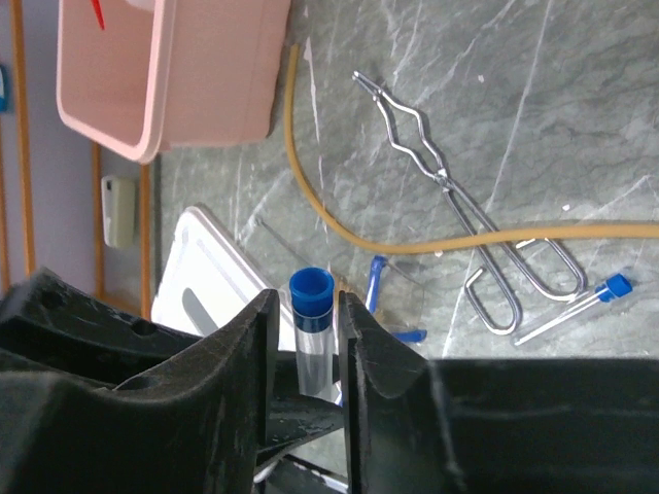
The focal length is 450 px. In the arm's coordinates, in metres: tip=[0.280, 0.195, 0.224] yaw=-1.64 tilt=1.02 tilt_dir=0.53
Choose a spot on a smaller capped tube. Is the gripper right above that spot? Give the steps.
Smaller capped tube: pixel (574, 307)
Spot straight below the gripper: (531, 252)
Error right in the image ≈ 0.028 m
Error up in the image ≈ -0.034 m
Image right, in the arm's axes = (cos(yaw), sin(yaw)) = (cos(-1.64), sin(-1.64)) = (-0.069, -0.998)
Image up, in the arm's axes = (-sin(yaw), cos(yaw)) = (0.998, -0.069)
Move = error right × image right + error up × image up = 0.028 × (-0.069, -0.998) + (-0.034) × (0.998, -0.069) = (-0.036, -0.026) m
Goal = tip + move = (0.280, 0.195) + (-0.036, -0.026) = (0.244, 0.169) m
Distance to move = √((-0.036)² + (-0.026)²) = 0.044 m
Lined up (within 0.02 m)? 0.044 ≥ 0.02, so no
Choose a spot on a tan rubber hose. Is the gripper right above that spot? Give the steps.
Tan rubber hose: pixel (422, 247)
Spot straight below the gripper: (531, 252)
Error right in the image ≈ -0.082 m
Error up in the image ≈ -0.002 m
Image right, in the arm's axes = (cos(yaw), sin(yaw)) = (cos(-1.64), sin(-1.64)) = (-0.069, -0.998)
Image up, in the arm's axes = (-sin(yaw), cos(yaw)) = (0.998, -0.069)
Move = error right × image right + error up × image up = -0.082 × (-0.069, -0.998) + (-0.002) × (0.998, -0.069) = (0.004, 0.082) m
Goal = tip + move = (0.280, 0.195) + (0.004, 0.082) = (0.284, 0.277) m
Distance to move = √(0.004² + 0.082²) = 0.082 m
Lined up (within 0.02 m)? 0.082 ≥ 0.02, so no
